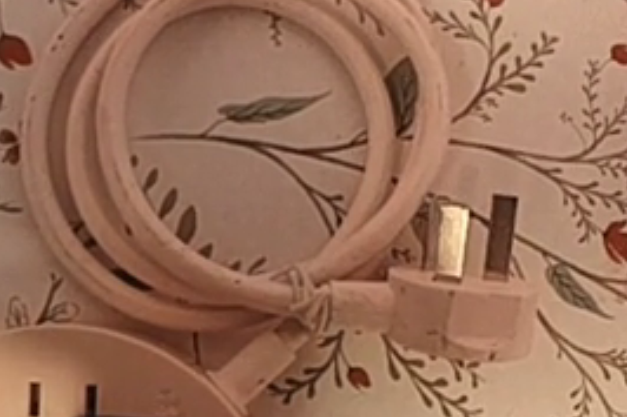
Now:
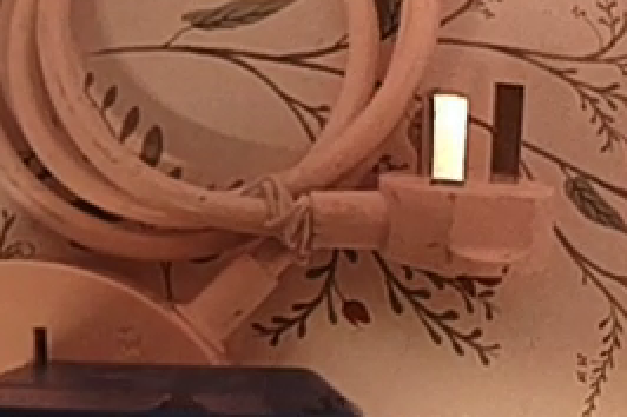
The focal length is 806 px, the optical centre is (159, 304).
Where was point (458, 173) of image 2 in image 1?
[457, 270]
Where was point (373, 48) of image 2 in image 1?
[388, 150]
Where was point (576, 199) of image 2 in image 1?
[555, 284]
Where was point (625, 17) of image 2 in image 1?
[607, 122]
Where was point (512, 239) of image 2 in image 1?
[500, 330]
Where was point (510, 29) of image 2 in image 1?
[504, 132]
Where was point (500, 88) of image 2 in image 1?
[498, 199]
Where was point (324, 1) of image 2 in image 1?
[343, 102]
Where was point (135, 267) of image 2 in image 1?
[171, 335]
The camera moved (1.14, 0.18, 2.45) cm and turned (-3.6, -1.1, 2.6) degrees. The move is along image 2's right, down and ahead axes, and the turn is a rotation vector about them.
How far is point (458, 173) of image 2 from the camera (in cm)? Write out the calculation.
Match in image 1: (457, 270)
Lens distortion: too large to triangulate
Depth ≈ 14.4 cm
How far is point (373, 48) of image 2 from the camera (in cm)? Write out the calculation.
Match in image 1: (388, 150)
Lens distortion: too large to triangulate
Depth ≈ 16.5 cm
